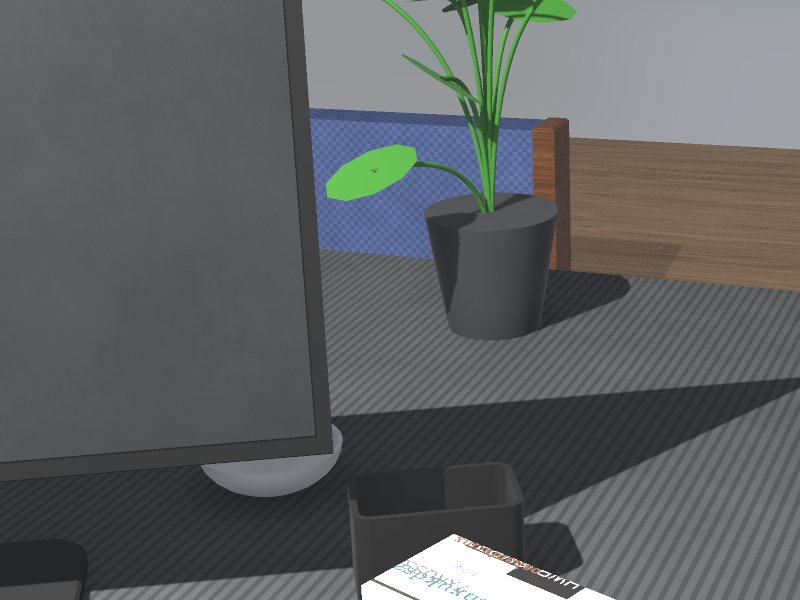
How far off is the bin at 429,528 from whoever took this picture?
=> 83.6 centimeters
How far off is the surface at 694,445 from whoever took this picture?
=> 102.2 centimeters
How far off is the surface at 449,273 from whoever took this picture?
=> 120.6 centimeters
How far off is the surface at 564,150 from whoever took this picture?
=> 233.8 centimeters
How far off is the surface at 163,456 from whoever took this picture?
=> 81.7 centimeters
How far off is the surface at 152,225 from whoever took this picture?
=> 77.5 centimeters
